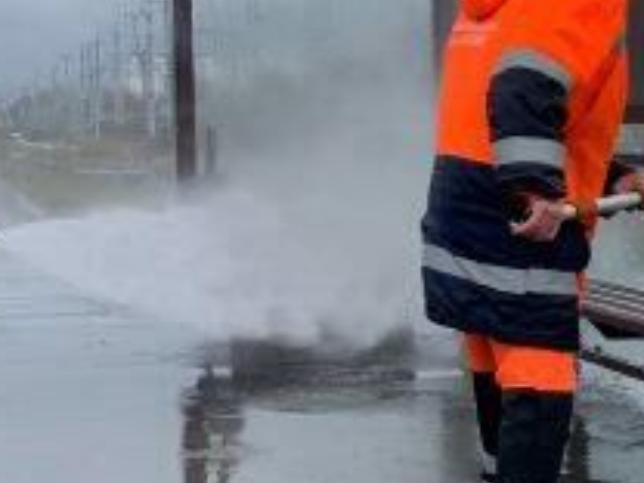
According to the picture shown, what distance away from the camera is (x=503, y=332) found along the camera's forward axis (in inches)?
160

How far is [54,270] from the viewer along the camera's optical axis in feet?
39.3

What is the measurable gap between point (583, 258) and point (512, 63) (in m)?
0.57

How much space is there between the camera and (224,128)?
902 cm

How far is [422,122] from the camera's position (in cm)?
876

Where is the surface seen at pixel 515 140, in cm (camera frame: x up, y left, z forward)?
(25, -47, 388)

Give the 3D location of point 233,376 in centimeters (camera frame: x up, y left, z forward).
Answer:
(-64, 42, 741)

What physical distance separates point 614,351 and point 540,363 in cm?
459

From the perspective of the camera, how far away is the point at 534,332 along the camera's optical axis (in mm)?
4053

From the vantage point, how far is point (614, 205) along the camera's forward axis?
164 inches

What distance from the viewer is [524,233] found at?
389 centimetres

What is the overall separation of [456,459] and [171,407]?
1452 millimetres

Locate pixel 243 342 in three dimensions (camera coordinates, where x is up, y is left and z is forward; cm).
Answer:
(-54, 43, 832)

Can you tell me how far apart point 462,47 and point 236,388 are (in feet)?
10.7

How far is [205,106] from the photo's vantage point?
8.92 metres

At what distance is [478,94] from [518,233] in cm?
40

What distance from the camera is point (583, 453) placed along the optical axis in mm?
6032
